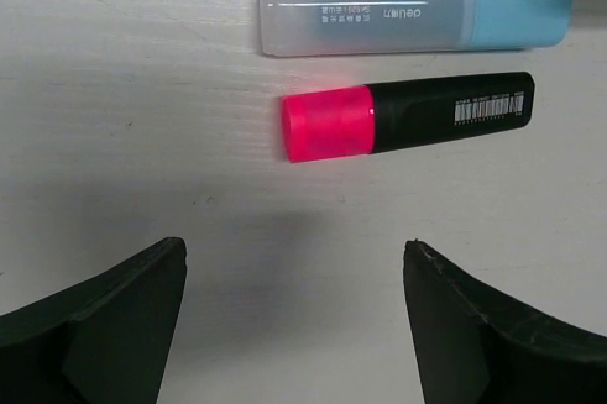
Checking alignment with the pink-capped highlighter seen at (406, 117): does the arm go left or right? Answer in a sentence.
To center on the pink-capped highlighter seen at (406, 117), the arm must translate right.
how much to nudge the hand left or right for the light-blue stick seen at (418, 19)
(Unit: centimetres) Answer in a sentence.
Measured left/right from the fingertips, the light-blue stick seen at (418, 19) sits 4.3 cm right.
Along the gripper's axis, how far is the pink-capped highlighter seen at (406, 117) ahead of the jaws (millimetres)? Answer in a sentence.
The along-axis distance from the fingertips to the pink-capped highlighter seen at (406, 117) works out to 59 mm.
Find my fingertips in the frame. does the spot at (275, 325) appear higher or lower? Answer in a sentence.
The spot at (275, 325) is lower in the frame.
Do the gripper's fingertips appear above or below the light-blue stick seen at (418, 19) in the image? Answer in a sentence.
In the image, the gripper's fingertips are below the light-blue stick seen at (418, 19).
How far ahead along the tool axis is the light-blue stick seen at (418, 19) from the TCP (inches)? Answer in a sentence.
Along where the gripper points, the separation between its tips and the light-blue stick seen at (418, 19) is 3.0 in.
